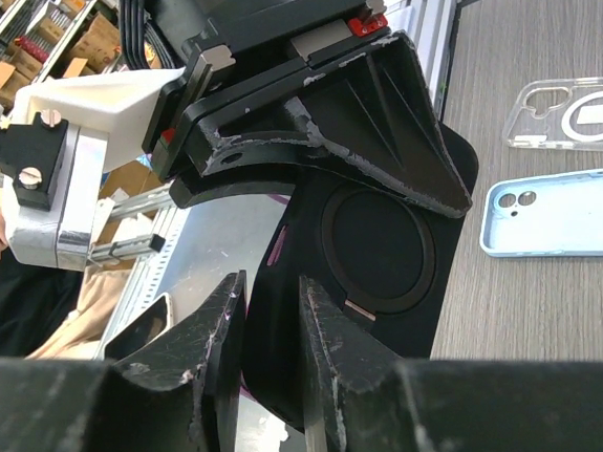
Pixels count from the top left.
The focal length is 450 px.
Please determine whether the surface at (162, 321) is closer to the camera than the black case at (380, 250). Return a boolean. false
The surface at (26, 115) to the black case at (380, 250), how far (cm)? 12.8 centimetres
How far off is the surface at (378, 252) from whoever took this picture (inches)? 7.0 inches
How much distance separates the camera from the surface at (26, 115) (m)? 0.126 metres
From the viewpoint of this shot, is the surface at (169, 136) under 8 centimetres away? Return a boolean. false
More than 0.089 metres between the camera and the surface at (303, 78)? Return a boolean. true
